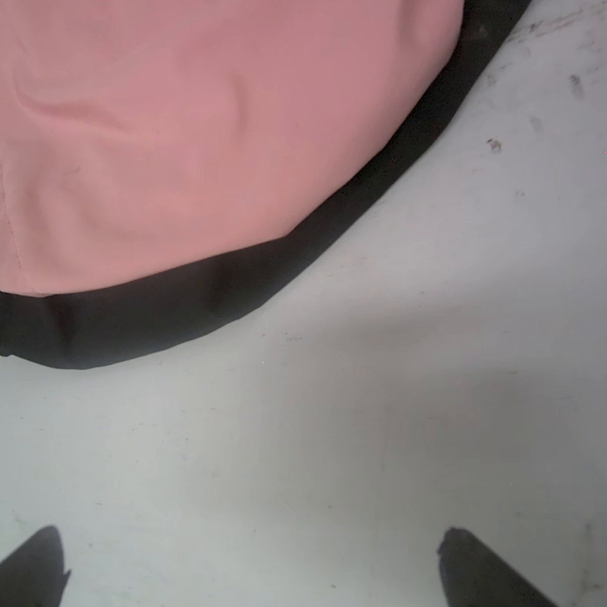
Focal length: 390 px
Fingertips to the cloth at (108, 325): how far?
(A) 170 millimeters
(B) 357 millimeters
(A)
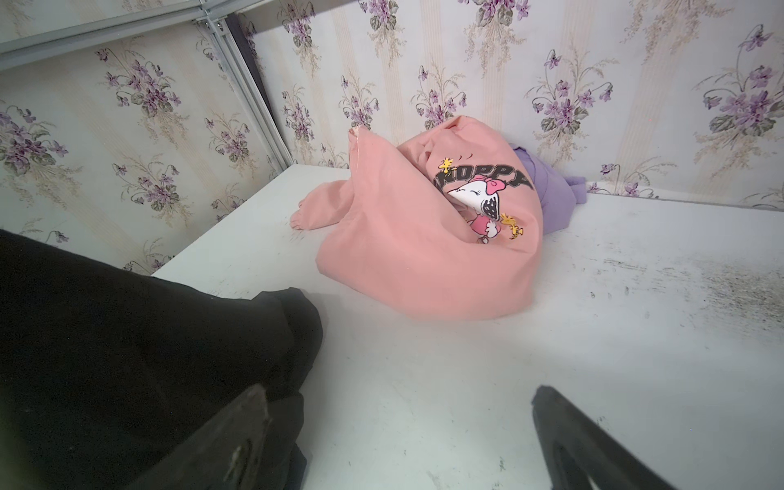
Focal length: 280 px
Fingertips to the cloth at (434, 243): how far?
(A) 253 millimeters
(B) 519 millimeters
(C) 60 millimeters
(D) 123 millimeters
(A)
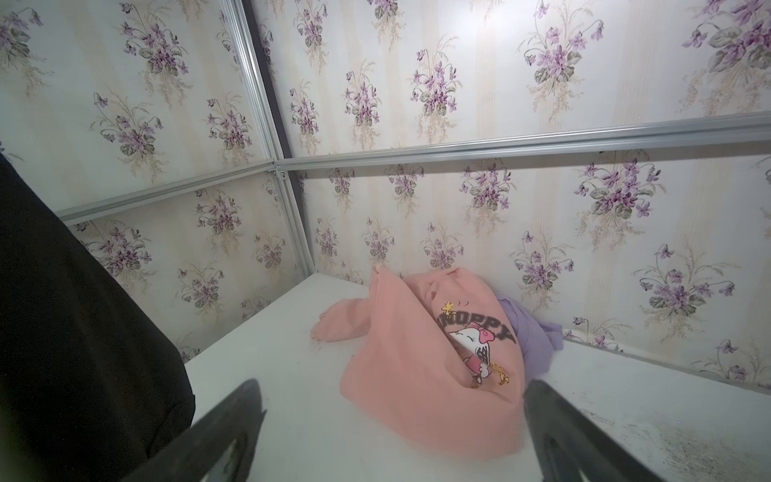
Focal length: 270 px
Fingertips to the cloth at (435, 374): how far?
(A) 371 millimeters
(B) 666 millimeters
(A)
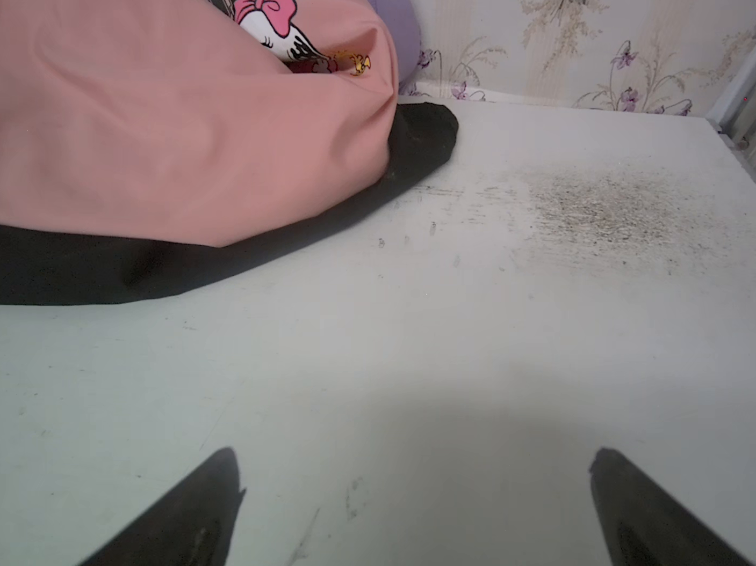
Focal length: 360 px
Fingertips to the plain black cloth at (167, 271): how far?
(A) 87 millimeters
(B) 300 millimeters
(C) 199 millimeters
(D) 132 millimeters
(C)
